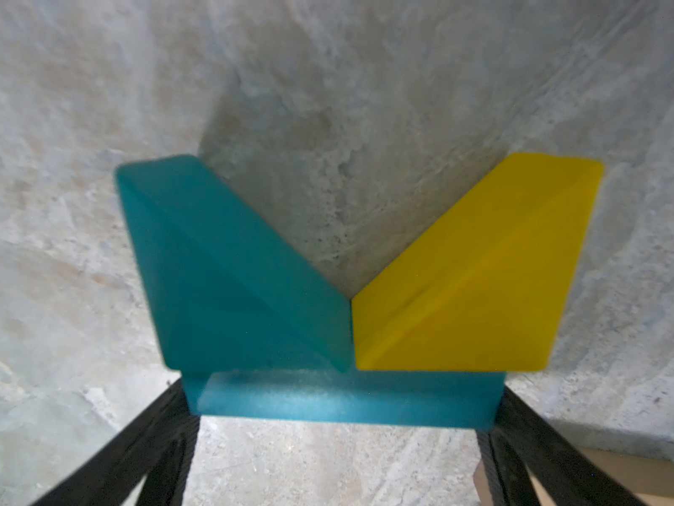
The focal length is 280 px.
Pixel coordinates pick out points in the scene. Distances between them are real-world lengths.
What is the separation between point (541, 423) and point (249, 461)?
0.103 meters

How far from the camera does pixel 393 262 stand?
0.271 ft

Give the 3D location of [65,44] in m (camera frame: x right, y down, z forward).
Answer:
(-0.067, -0.048, 0.069)

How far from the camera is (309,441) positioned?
0.365 ft

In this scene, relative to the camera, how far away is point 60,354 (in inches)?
3.81

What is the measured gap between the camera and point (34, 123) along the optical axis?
74mm

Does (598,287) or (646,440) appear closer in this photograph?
(598,287)

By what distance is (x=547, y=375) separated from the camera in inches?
4.07

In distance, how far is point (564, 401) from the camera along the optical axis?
108 millimetres

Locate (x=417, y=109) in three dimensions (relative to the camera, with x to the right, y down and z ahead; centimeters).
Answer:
(2.1, -3.5, 7.5)

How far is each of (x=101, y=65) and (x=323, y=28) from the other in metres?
0.056

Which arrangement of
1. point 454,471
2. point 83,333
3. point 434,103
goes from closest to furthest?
point 434,103, point 83,333, point 454,471

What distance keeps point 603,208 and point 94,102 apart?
0.473 ft

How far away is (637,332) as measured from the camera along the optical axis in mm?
99

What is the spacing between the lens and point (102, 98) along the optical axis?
7.3cm

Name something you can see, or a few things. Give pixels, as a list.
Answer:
- teal bar (343,403)

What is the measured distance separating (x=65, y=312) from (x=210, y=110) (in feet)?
0.259

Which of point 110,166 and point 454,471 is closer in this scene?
point 110,166
